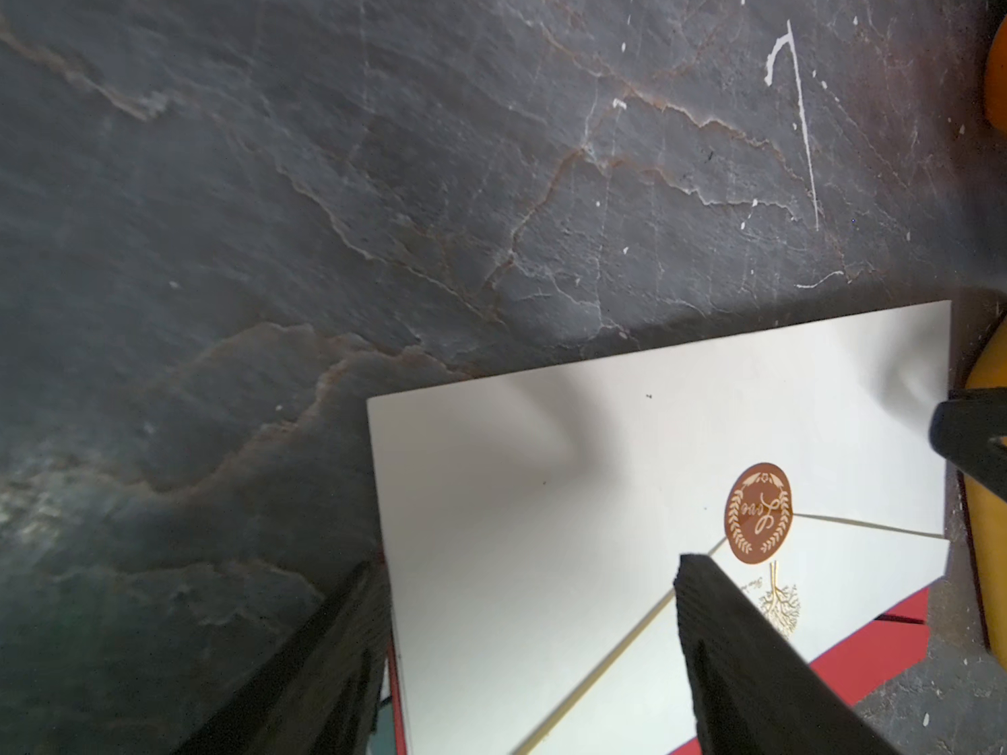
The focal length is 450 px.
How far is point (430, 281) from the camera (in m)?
0.100
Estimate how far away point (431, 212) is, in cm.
9.9
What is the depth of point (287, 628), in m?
0.089
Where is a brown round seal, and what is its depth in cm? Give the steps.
Pixel: (757, 517)
Edge pixels: (758, 463), (758, 563)
Apparent size = 563 - 463 = 100 px
Real size ≈ 3.3 cm
Distance = focal length * real size / apparent size = 450 * 3.3 / 100 = 14.8 cm
